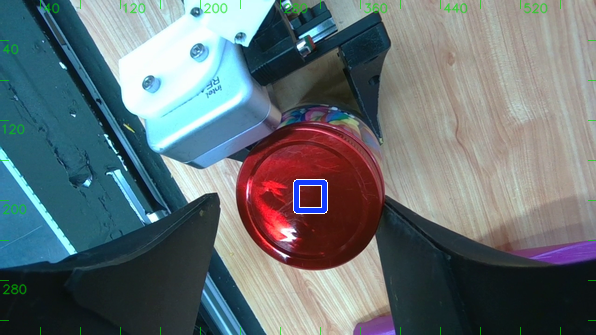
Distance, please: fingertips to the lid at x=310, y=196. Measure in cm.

2.2 centimetres

